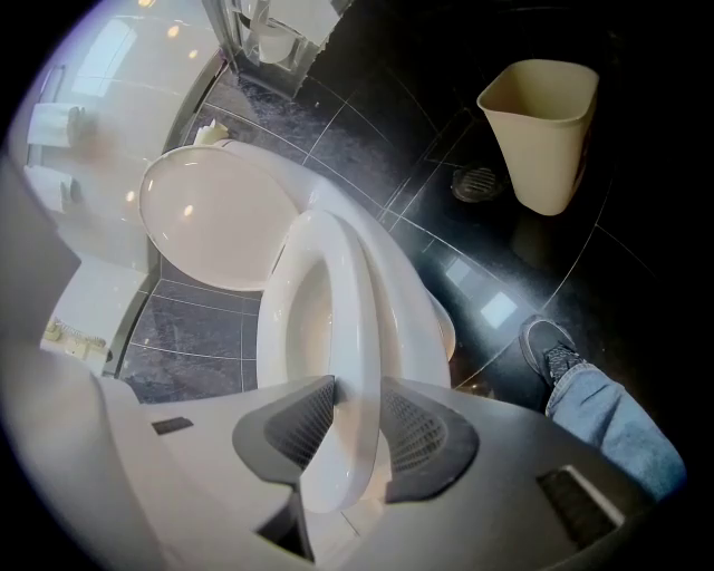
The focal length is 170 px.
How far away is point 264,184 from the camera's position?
0.304 metres

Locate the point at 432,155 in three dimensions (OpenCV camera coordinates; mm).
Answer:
(333, -606, 594)

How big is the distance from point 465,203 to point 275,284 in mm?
625

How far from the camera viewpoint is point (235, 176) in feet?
0.911

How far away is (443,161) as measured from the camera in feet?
1.804

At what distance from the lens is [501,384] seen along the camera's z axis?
0.305 m

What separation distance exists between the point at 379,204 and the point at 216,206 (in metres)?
0.632

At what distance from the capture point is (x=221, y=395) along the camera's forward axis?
15.48 inches

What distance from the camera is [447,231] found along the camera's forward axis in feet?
1.648

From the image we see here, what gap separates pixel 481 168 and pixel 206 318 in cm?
117.6

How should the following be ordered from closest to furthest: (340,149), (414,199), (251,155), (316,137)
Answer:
(251,155)
(316,137)
(340,149)
(414,199)

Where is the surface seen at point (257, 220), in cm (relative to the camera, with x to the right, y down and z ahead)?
(-23.8, -16.8, 34.7)

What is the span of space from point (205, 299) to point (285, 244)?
1.868 ft

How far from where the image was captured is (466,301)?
1.386 feet

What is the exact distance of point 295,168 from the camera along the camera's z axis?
0.371 metres

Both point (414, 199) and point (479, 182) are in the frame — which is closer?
point (479, 182)

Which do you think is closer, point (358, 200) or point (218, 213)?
point (218, 213)
